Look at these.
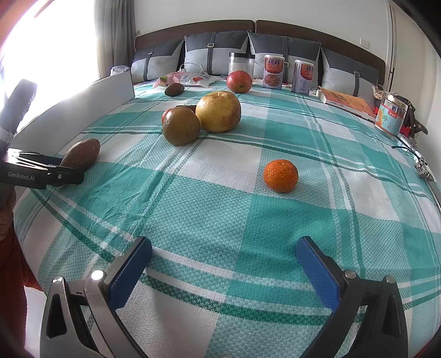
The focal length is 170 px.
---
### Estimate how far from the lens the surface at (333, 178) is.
15.8 cm.

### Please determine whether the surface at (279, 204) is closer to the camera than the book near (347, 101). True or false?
True.

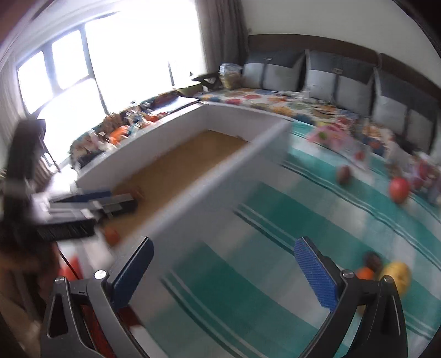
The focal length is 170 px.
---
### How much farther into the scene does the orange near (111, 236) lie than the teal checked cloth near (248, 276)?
4.4 cm.

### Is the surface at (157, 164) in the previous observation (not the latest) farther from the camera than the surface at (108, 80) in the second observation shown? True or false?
False.

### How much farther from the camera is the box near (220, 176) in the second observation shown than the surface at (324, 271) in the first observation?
17.2 cm.

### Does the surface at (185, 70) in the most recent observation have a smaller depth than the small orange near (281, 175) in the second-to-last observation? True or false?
False.

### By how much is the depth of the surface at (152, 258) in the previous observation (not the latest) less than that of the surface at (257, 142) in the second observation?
18.6 cm.

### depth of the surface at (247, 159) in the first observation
18.0 cm.

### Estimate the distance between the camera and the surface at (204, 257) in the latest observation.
25.5 cm.

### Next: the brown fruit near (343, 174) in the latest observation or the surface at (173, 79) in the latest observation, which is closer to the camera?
The brown fruit near (343, 174) in the latest observation.

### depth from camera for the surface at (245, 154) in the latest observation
26.7 cm.

